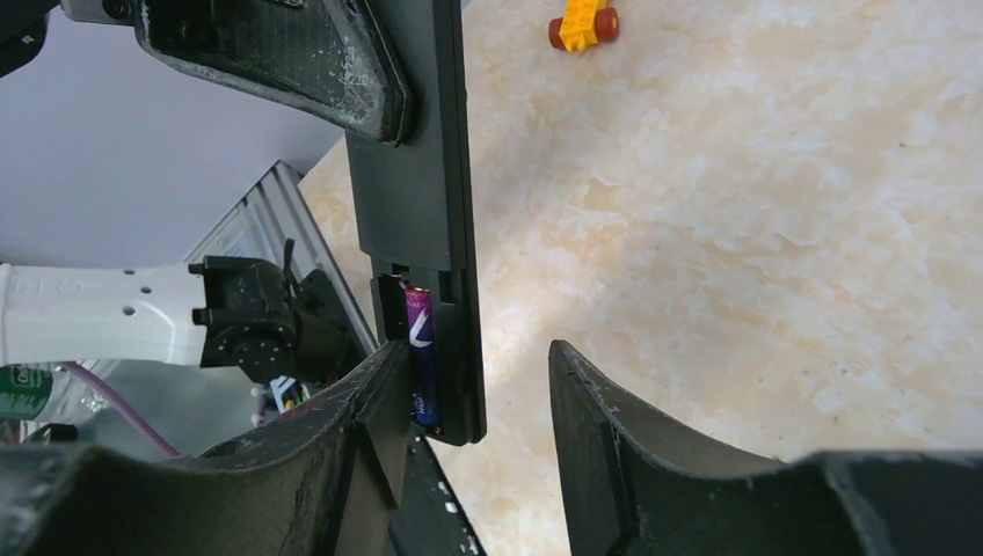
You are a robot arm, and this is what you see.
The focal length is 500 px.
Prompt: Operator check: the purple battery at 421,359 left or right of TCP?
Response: left

